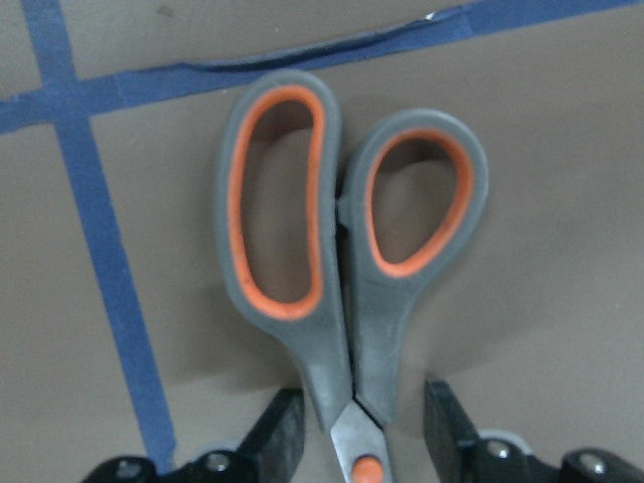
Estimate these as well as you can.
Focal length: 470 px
What distance separates the surface at (587, 336) from the camera? -> ~15.6 cm.
does the surface at (177, 337) exceed 10 cm in distance from the camera -> Yes.
Between the surface at (98, 126) and the surface at (450, 102), how far is it? -> ~10.4 cm.
Camera distance of the surface at (98, 126)? -> ~13.4 cm.
Checking: how far is the surface at (553, 59) from my camera right now? -> ~14.4 cm.
distance camera the surface at (277, 64) -> ~13.6 cm.
